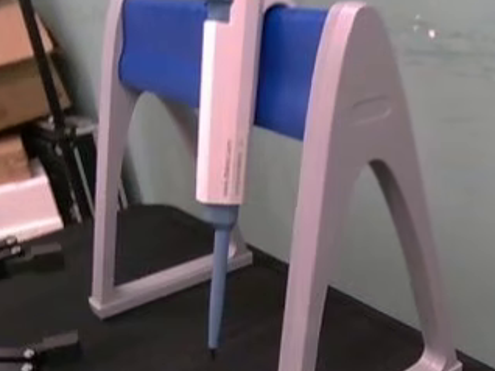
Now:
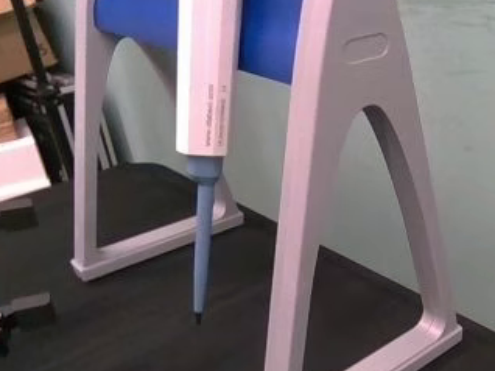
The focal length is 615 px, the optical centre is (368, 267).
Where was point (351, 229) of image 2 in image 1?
[355, 268]
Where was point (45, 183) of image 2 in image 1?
[58, 222]
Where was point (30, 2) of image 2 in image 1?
[48, 48]
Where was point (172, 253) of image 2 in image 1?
[184, 292]
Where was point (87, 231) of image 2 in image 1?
[106, 271]
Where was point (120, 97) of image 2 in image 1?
[133, 141]
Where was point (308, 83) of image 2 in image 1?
[319, 140]
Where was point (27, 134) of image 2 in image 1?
[40, 174]
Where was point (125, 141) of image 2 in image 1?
[135, 181]
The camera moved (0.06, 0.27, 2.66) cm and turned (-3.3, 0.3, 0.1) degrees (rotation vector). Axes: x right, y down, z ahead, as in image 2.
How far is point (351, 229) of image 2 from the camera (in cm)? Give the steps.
Same point in image 1: (355, 268)
Lens distortion: small
With the camera's turn undone = (355, 268) rotated by (3.3, -0.3, -0.1) degrees = (352, 233)
Shift in y = 233 - 229 = 4 px, too small to triangulate
Depth by eye ~ 99.2 cm
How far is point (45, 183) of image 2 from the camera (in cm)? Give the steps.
Same point in image 1: (58, 222)
Lens distortion: small
With the camera's turn undone = (58, 222) rotated by (3.3, -0.3, -0.1) degrees = (52, 187)
Shift in x = 52 - 45 = 7 px, too small to triangulate
Depth by eye ~ 157.0 cm
